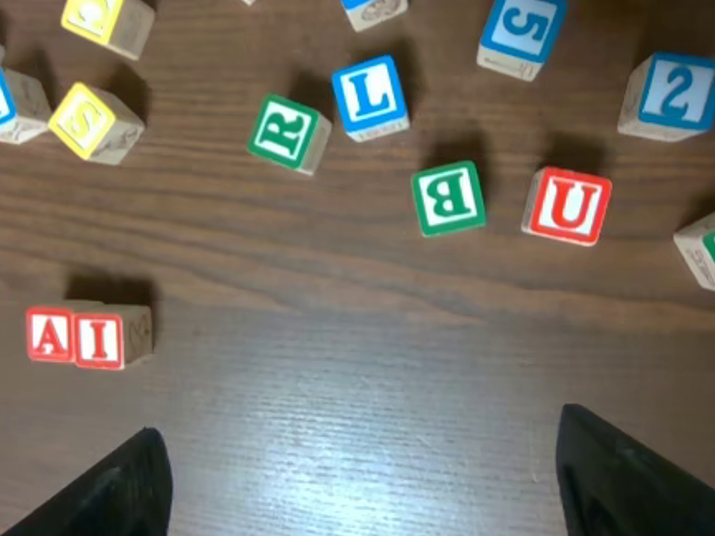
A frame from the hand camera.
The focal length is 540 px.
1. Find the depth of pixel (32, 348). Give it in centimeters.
About 29.3 centimeters
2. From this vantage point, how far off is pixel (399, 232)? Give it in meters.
About 0.285 meters
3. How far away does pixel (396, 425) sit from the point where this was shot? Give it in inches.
About 11.6 inches
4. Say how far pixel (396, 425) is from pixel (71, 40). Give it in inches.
About 11.3 inches
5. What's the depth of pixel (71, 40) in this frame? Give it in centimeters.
About 30.5 centimeters
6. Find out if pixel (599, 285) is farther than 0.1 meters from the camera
Yes
